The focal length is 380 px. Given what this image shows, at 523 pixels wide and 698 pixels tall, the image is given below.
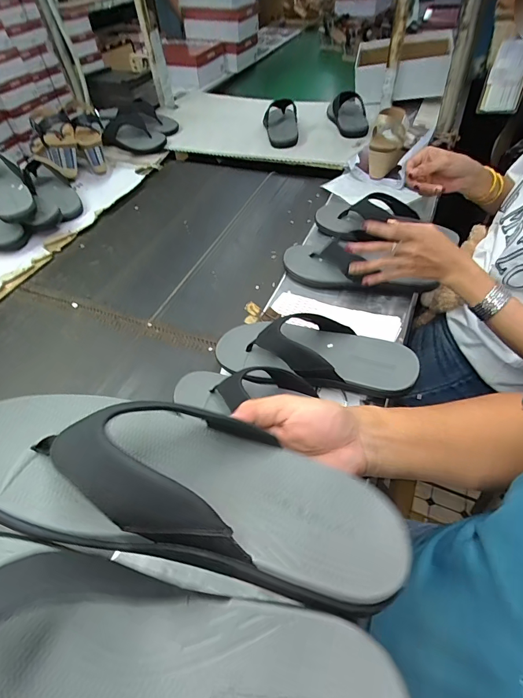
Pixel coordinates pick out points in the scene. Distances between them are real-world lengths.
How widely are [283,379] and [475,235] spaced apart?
1.678ft

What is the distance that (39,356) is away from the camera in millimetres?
657

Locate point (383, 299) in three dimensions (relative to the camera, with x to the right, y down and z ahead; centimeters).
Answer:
(21.4, -8.6, 65.5)

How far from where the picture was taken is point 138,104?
124.3 cm

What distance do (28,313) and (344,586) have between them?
76.0 centimetres

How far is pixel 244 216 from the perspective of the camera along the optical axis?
891mm

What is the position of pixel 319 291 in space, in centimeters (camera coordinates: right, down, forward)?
(10.6, -10.6, 68.8)

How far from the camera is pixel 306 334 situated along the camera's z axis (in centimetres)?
57.0

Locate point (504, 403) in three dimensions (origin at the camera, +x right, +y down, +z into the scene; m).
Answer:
(0.223, 0.050, 0.345)

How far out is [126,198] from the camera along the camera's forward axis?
1004 mm

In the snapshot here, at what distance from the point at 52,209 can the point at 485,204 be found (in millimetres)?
947

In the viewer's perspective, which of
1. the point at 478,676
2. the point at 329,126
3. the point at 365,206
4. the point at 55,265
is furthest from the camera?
the point at 329,126

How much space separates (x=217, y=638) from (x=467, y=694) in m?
0.163

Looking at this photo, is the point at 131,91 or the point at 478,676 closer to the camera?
the point at 478,676

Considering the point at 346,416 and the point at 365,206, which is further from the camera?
the point at 365,206

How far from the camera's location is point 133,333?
26.71 inches

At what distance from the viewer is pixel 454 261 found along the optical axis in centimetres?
56.2

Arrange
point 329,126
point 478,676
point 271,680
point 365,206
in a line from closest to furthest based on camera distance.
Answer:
point 271,680, point 478,676, point 365,206, point 329,126

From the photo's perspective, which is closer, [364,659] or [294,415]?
[364,659]

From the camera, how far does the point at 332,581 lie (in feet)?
0.650

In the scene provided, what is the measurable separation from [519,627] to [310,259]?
2.019 ft

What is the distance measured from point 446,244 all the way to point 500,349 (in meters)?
0.198

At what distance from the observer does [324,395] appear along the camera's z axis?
537 millimetres
